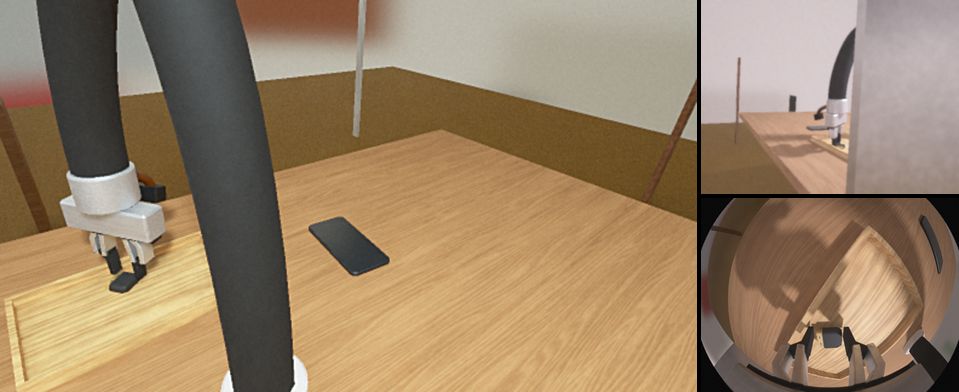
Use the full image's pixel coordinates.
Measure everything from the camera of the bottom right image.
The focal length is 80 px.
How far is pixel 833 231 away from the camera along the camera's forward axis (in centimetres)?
7.7

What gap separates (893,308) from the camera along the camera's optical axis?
10.3cm

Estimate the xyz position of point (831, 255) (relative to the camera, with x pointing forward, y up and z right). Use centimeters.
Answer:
(8.5, 4.3, 0.2)

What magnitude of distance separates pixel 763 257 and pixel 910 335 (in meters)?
0.348

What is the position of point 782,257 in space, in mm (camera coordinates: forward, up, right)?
(83, 44, -57)

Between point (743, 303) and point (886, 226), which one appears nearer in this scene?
point (886, 226)

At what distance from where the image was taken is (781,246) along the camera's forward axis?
0.079 metres

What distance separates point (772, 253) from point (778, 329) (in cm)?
11.3

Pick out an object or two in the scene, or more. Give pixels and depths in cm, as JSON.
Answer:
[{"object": "tray", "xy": [861, 304], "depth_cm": 9.8}, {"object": "plug", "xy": [829, 337], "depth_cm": 9.6}]

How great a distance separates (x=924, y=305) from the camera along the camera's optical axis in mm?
110

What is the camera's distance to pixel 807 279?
0.092m

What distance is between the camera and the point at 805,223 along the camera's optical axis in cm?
7.2

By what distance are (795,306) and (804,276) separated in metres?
0.039

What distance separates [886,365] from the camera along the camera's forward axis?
174 millimetres

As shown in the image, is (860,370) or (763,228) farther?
(763,228)

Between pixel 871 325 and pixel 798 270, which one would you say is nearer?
pixel 798 270

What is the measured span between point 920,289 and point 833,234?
188 mm

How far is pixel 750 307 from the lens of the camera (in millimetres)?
100
